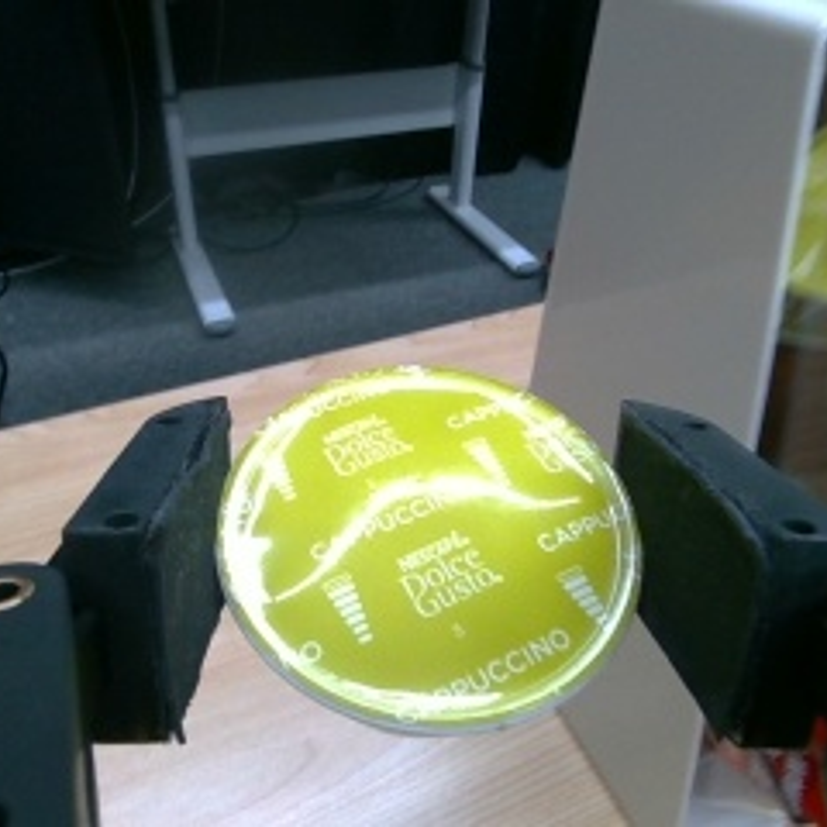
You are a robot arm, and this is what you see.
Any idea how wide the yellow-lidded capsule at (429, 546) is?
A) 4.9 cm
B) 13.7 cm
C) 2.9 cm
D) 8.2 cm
A)
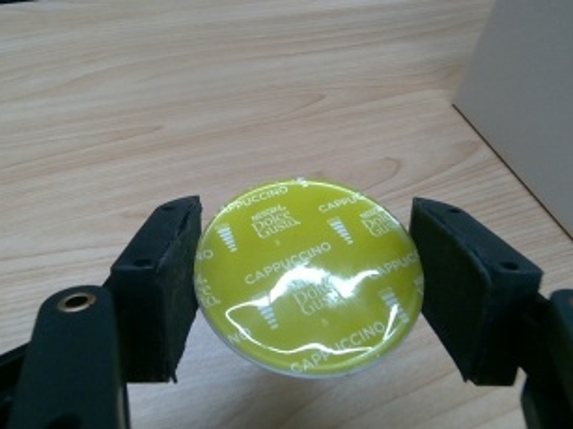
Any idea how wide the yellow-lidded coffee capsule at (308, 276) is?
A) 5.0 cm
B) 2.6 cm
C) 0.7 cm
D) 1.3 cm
A)
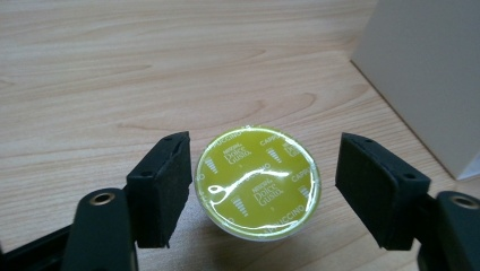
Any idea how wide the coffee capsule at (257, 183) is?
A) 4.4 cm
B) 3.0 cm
A)
